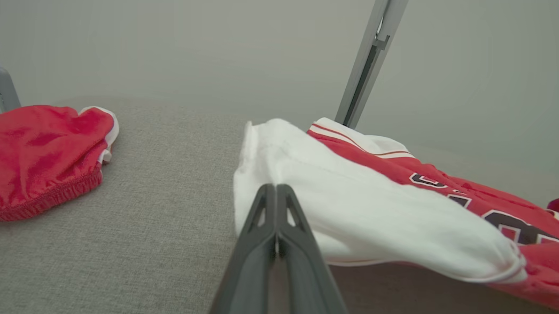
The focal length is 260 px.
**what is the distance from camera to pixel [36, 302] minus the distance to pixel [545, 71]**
Estimated -53.0 cm.

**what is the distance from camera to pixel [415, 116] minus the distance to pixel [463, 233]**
Estimated 66.3 cm.

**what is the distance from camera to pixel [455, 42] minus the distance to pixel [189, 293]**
Estimated 48.8 cm.

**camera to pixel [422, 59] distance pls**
Pixel [422, 59] sits about 69.1 cm away.

